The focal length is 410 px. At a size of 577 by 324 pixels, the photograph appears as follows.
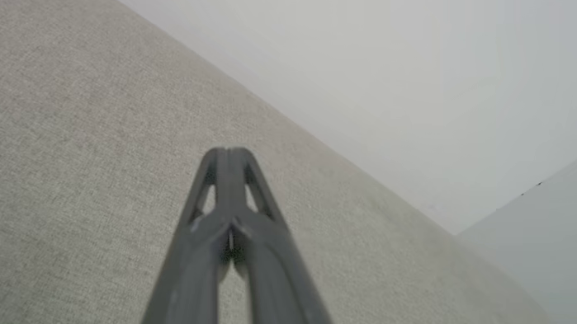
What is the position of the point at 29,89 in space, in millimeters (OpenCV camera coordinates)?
(-167, -45, 235)

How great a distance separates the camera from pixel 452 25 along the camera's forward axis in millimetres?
613

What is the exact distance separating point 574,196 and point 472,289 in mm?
519

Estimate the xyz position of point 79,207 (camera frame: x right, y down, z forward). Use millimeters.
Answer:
(-114, 26, 211)

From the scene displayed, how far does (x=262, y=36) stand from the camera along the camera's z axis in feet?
1.975

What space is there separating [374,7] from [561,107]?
38.6 cm

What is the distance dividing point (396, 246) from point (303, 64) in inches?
12.74

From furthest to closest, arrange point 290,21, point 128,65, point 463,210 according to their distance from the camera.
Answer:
point 463,210 > point 290,21 > point 128,65

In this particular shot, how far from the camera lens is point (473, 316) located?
1.474 ft

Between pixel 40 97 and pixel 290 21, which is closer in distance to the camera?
pixel 40 97

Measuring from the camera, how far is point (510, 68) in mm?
673

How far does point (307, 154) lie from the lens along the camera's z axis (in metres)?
0.441

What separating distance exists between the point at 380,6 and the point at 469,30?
14.2 cm

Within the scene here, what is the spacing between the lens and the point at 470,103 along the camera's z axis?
0.718 m

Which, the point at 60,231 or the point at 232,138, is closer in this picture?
the point at 60,231

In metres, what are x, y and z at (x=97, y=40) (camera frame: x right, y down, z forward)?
(-0.167, -0.104, 0.322)

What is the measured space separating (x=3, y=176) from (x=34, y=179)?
15mm

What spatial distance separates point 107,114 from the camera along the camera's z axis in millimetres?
268

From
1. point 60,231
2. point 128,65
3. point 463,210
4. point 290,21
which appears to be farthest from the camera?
point 463,210

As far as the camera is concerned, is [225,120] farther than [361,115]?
No

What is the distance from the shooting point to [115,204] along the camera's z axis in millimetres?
228

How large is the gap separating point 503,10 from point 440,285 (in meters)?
0.407

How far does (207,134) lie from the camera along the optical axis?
1.093 ft
